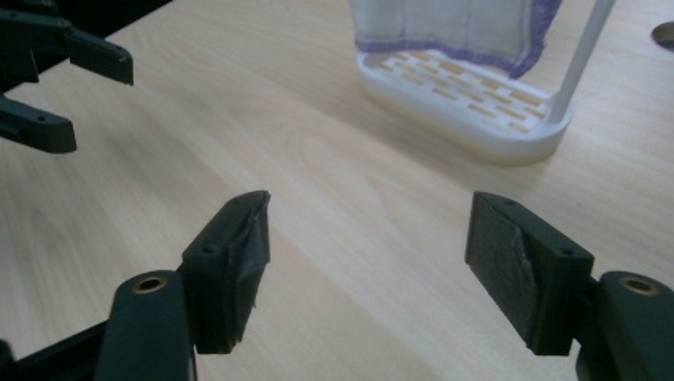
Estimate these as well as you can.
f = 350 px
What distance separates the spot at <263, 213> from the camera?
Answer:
Approx. 92 millimeters
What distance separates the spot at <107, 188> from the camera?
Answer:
Approx. 285 millimeters
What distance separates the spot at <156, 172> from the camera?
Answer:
Approx. 286 millimeters
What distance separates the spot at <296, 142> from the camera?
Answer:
Approx. 276 millimeters
